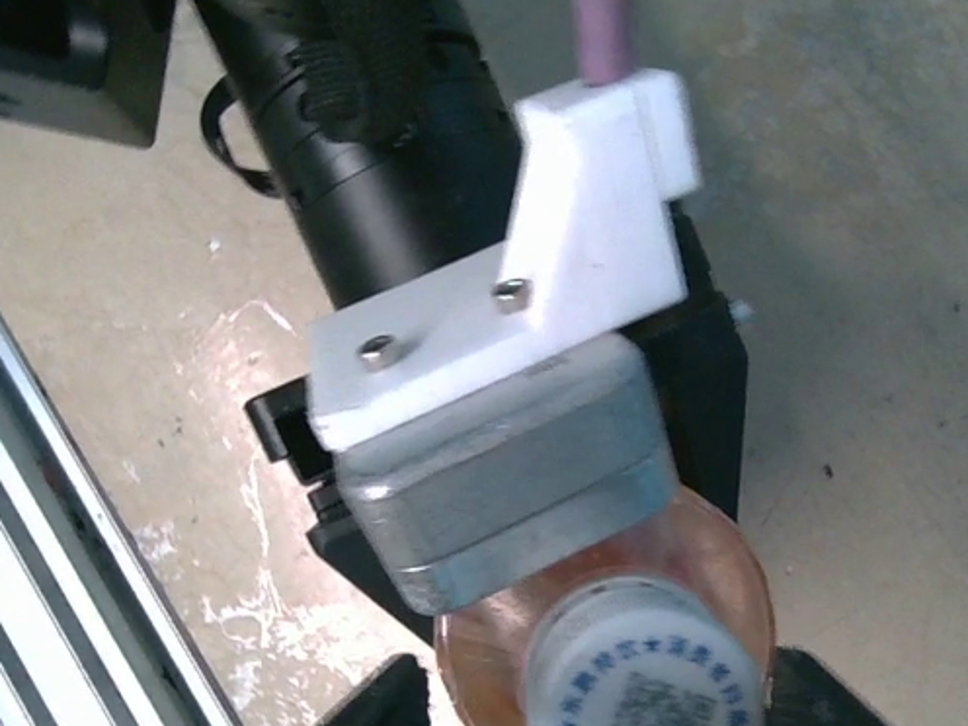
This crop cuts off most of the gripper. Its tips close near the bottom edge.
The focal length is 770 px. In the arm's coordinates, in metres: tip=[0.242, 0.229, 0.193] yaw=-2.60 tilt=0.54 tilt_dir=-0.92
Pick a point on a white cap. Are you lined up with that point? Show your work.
White cap: at (643, 693)
Going straight down, the gripper lands at: (601, 691)
Offset right in the picture ~ 0.006 m
Offset up in the picture ~ 0.000 m
Picture right, in the arm's axes = (cos(yaw), sin(yaw)) = (cos(-2.60), sin(-2.60)) = (-0.857, -0.516)
Picture up, in the arm's axes = (-sin(yaw), cos(yaw)) = (0.516, -0.857)
Move = offset right * picture right + offset up * picture up = 0.006 * (-0.857, -0.516) + 0.000 * (0.516, -0.857) = (-0.005, -0.003) m
New position = tip + move = (0.242, 0.229) + (-0.005, -0.003) = (0.237, 0.226) m
Distance to move = sqrt((-0.005)**2 + (-0.003)**2) = 0.006 m
Lined up (within 0.02 m)? 0.006 < 0.02, so yes
